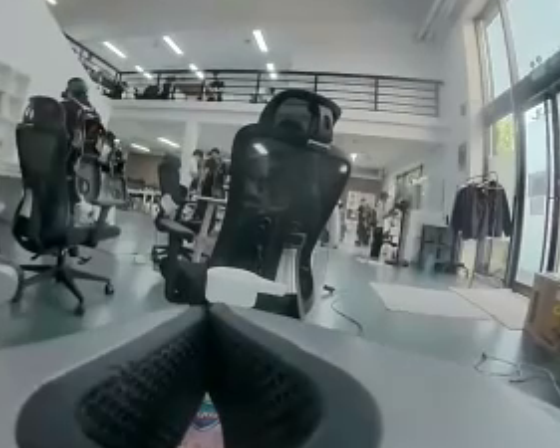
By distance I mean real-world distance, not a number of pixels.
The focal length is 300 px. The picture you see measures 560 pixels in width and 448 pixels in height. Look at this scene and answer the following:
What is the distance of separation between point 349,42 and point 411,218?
3969mm

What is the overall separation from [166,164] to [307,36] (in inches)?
197.94

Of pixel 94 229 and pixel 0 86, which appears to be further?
pixel 0 86

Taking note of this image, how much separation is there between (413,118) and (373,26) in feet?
7.48

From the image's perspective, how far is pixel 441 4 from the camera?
4699 mm

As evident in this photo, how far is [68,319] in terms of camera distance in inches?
54.65

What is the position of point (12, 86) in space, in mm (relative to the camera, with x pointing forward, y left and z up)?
(2526, 3249, 1587)

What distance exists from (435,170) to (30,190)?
22.492ft

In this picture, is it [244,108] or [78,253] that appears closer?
[78,253]

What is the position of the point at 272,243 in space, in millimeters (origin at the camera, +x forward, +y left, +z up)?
(1050, 26, -68)

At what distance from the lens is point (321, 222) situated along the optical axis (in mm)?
1178

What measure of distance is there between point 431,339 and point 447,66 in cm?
574.3

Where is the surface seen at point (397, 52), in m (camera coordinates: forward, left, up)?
(5.965, -2.748, 3.596)

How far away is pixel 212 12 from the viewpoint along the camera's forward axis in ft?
19.00

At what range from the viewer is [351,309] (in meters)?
2.69

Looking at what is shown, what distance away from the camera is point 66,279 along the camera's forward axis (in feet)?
5.19

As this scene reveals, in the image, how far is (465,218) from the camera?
4416mm

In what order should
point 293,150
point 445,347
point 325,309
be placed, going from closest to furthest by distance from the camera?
1. point 293,150
2. point 445,347
3. point 325,309

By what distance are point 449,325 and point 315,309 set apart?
3.841 ft

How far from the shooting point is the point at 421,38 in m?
5.80

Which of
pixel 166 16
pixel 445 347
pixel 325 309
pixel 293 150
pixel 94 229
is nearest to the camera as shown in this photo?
pixel 293 150

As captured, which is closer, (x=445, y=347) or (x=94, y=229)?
(x=94, y=229)

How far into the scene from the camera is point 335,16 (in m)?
5.80
